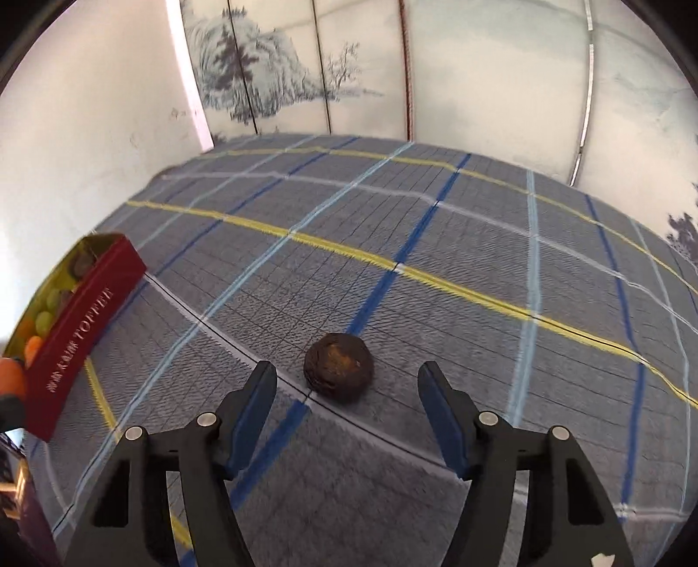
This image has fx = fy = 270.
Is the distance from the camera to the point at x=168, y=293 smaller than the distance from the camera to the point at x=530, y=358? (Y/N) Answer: N
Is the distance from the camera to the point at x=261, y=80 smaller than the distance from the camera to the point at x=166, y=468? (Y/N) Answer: N
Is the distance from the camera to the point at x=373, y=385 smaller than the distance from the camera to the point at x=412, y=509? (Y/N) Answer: N
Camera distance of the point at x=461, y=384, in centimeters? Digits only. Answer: 12.9
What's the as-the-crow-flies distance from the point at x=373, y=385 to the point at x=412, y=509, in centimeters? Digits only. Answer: 6.9
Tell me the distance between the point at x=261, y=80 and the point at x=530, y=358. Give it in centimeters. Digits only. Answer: 146.0
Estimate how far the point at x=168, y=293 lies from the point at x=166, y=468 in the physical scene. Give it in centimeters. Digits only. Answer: 18.8
